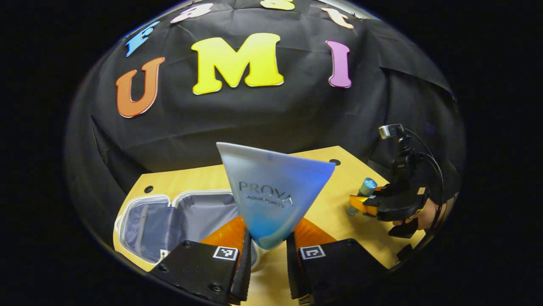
pixel (364, 177) depth ... 449 mm
closest between pixel (222, 92) and pixel (300, 118) ... pixel (222, 92)
measured depth of pixel (197, 156) ... 515 mm
farther target (pixel (317, 168), pixel (192, 117)) ... pixel (192, 117)
d(pixel (300, 118), pixel (364, 177)) ... 390 mm
distance from camera to pixel (231, 140) ... 524 mm
